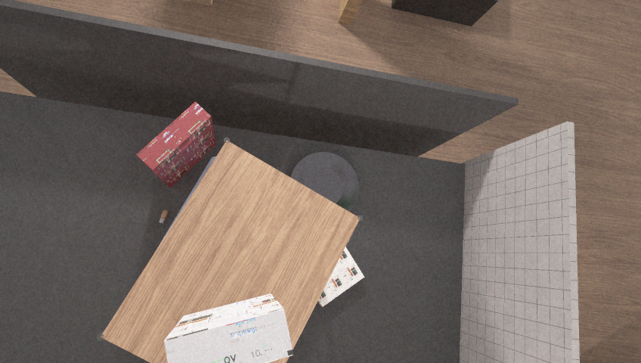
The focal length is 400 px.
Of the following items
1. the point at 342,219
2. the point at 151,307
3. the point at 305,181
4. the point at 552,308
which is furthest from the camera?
the point at 305,181

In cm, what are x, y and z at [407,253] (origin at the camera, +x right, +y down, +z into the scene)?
(29.8, 24.7, 138.1)

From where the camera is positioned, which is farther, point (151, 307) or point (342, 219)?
point (342, 219)

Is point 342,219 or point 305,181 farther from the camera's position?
point 305,181

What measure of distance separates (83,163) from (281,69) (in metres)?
0.660

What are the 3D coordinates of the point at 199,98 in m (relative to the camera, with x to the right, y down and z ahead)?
(-0.446, -0.304, 1.487)

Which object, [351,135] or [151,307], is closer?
[151,307]

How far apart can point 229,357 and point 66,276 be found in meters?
0.880

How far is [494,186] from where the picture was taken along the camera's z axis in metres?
1.294

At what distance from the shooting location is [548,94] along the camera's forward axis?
2397 millimetres

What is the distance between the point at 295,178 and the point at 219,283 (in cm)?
63.3

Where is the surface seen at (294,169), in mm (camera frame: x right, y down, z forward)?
(-85, -38, 1324)

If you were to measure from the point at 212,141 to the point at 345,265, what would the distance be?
57.1cm

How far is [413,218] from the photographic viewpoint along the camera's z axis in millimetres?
1407

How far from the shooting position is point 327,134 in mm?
1762

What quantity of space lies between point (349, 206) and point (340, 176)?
108 millimetres

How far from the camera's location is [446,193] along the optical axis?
4.753 ft

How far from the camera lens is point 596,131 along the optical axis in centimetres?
242.4

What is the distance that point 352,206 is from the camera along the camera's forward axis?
134.4 centimetres

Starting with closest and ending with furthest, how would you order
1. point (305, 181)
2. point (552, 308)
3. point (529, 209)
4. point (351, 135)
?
point (552, 308) < point (529, 209) < point (305, 181) < point (351, 135)

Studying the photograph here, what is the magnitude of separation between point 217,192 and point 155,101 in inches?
38.41

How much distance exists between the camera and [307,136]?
5.947 ft

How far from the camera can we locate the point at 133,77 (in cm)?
135.6
